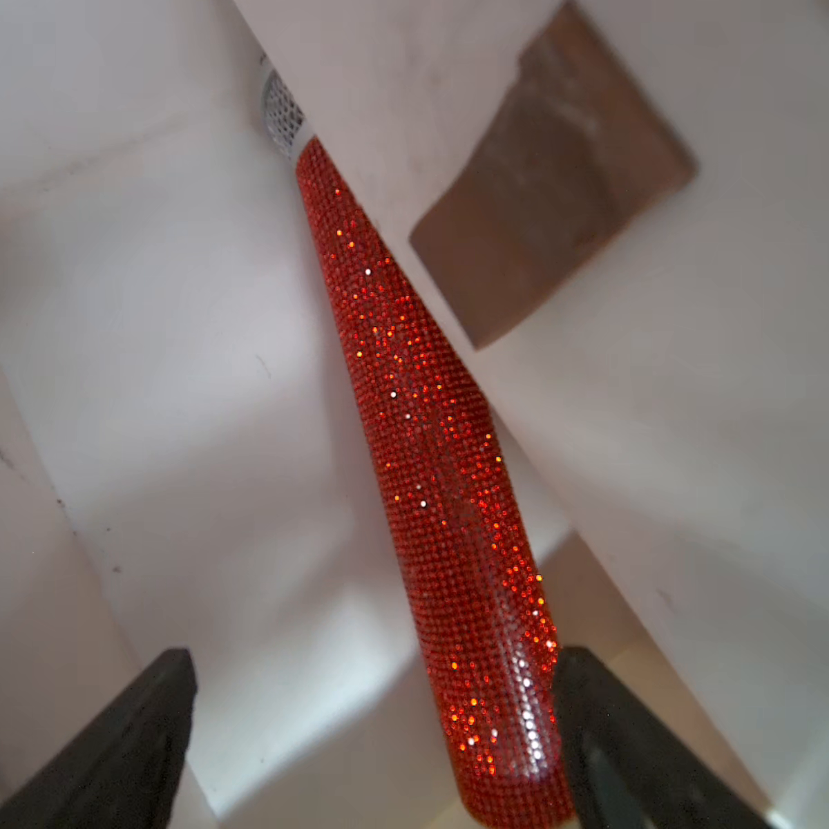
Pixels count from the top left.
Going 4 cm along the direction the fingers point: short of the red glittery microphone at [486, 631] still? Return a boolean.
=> False
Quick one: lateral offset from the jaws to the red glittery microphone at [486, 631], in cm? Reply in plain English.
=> That's 3.1 cm right.
